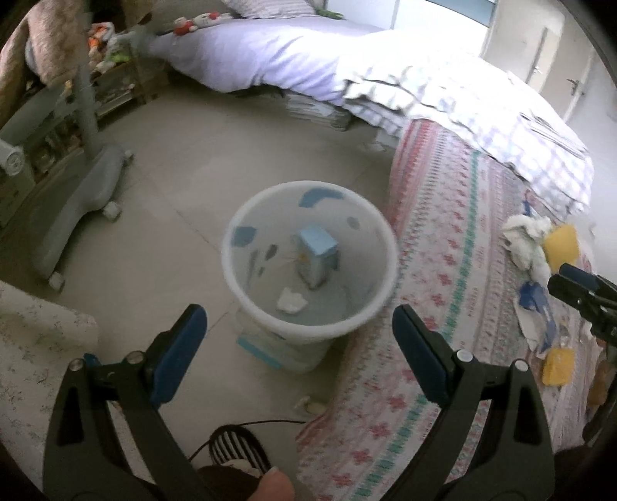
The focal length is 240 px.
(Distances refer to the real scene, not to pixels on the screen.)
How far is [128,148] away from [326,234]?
0.989m

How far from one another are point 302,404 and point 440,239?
38.6cm

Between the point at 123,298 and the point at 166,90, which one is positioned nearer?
the point at 123,298

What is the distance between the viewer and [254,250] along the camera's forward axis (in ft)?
1.063

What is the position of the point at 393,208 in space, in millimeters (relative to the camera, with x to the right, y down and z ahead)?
(130, -47, 307)

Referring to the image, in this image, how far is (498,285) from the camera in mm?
222

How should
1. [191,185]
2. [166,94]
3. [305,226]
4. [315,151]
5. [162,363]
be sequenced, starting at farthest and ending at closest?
[166,94], [315,151], [191,185], [305,226], [162,363]

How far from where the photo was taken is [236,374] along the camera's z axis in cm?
41.9

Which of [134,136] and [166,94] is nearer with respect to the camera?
[134,136]

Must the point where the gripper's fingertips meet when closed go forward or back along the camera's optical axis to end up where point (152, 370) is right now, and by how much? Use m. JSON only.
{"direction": "back", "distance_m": 0.073}

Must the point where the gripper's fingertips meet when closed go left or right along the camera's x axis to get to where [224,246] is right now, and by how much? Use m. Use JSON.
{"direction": "left", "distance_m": 0.076}

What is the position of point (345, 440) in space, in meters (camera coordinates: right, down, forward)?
(0.039, 0.166, 0.145)

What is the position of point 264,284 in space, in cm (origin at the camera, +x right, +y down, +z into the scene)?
(-5.7, 6.8, 38.0)

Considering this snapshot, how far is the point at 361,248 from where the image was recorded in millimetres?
309

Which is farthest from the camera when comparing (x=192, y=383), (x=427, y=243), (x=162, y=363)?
(x=192, y=383)

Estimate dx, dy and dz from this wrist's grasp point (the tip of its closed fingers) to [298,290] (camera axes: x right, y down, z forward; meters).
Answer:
(-0.002, 0.046, 0.265)

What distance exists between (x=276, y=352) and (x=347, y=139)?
80.2cm

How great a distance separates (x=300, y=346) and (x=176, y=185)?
61.8 cm

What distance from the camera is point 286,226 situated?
33.4 centimetres

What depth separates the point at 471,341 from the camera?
186mm

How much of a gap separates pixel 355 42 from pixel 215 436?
94.1 cm

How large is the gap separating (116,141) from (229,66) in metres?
0.656

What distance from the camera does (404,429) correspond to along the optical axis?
142 mm

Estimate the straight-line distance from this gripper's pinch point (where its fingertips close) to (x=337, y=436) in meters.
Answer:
0.143

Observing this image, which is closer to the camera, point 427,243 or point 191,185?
point 427,243

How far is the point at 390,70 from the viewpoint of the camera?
13.96 inches

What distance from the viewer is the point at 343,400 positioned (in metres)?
0.188
